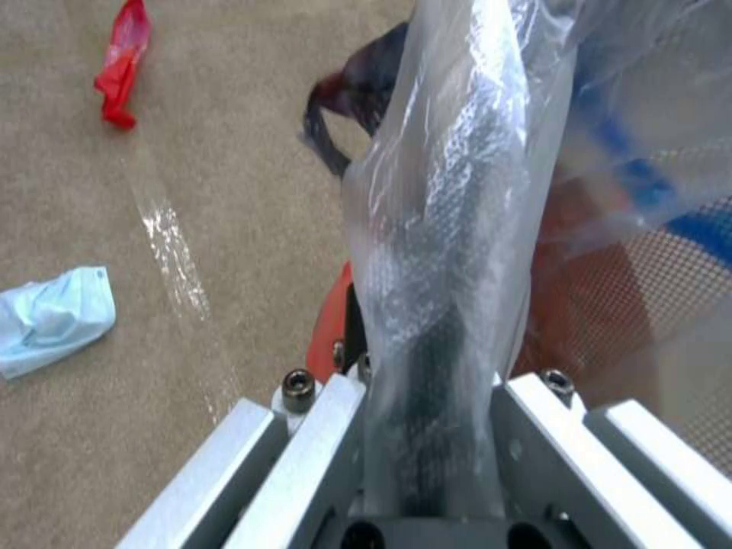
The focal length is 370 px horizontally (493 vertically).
**Compare the surface at (181,348) with the surface at (118,127): which one is closer to the camera?**
The surface at (181,348)

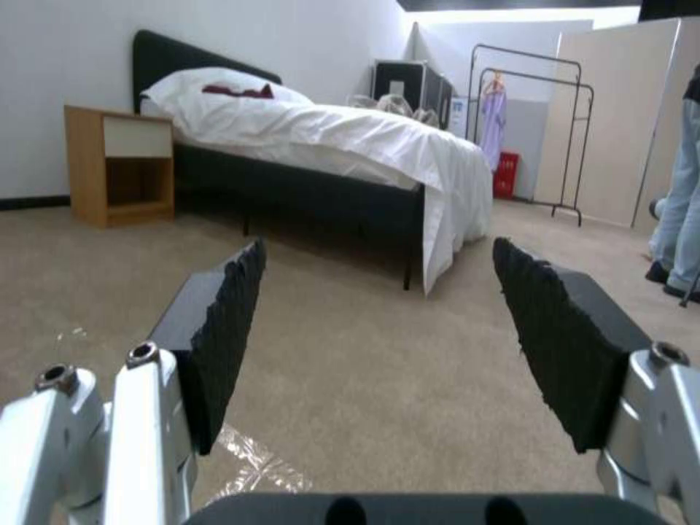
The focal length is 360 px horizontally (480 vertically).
**Compare the surface at (644,138) with the surface at (445,424): which one is closer to the camera?**
The surface at (445,424)

